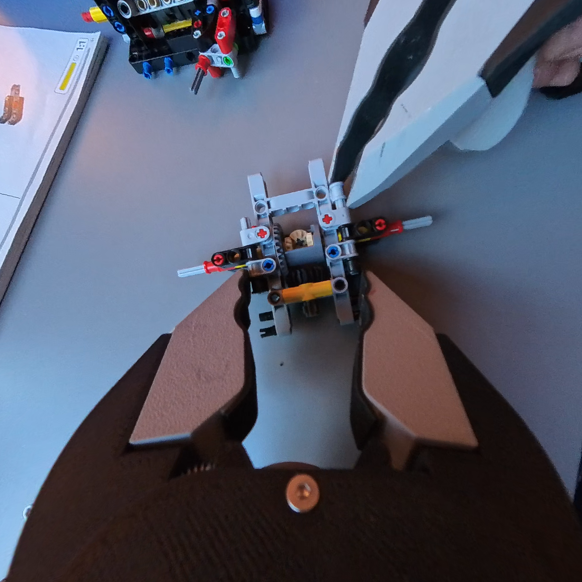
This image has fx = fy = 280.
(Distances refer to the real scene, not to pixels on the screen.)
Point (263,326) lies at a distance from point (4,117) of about 24.3 cm.
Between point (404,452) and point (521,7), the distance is 12.6 cm.
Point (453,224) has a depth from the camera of 14.9 cm.
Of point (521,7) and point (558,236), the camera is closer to point (521,7).
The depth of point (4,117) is 21.5 cm.
